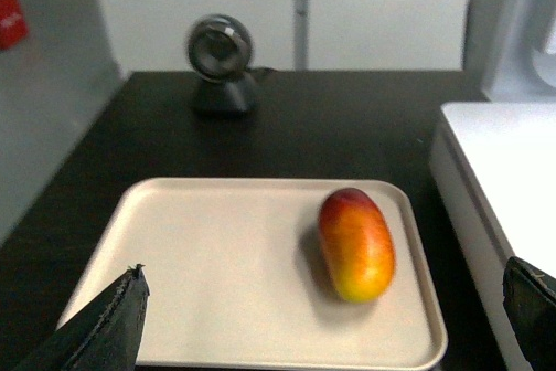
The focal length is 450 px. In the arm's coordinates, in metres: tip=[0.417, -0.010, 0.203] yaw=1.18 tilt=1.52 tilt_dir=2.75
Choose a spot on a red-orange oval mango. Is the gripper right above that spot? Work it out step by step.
Red-orange oval mango: pixel (356, 243)
Spot straight below the gripper: below the image
Offset right in the image ≈ 0.052 m
Offset up in the image ≈ 0.196 m
Image right, in the arm's axes = (cos(yaw), sin(yaw)) = (cos(1.18), sin(1.18)) = (0.381, 0.925)
Image up, in the arm's axes = (-sin(yaw), cos(yaw)) = (-0.925, 0.381)
Move = offset right × image right + offset up × image up = 0.052 × (0.381, 0.925) + 0.196 × (-0.925, 0.381) = (-0.161, 0.123) m
Goal = tip + move = (0.417, -0.010) + (-0.161, 0.123) = (0.256, 0.113) m
Distance to move = √((-0.161)² + 0.123²) = 0.203 m
Lined up (within 0.02 m)? 0.203 ≥ 0.02, so no
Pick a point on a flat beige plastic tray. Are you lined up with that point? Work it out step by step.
Flat beige plastic tray: pixel (195, 275)
Spot straight below the gripper: below the image
Offset right in the image ≈ -0.086 m
Offset up in the image ≈ 0.214 m
Image right, in the arm's axes = (cos(yaw), sin(yaw)) = (cos(1.18), sin(1.18)) = (0.381, 0.925)
Image up, in the arm's axes = (-sin(yaw), cos(yaw)) = (-0.925, 0.381)
Move = offset right × image right + offset up × image up = -0.086 × (0.381, 0.925) + 0.214 × (-0.925, 0.381) = (-0.231, 0.002) m
Goal = tip + move = (0.417, -0.010) + (-0.231, 0.002) = (0.186, -0.008) m
Distance to move = √((-0.231)² + 0.002²) = 0.231 m
Lined up (within 0.02 m)? 0.231 ≥ 0.02, so no
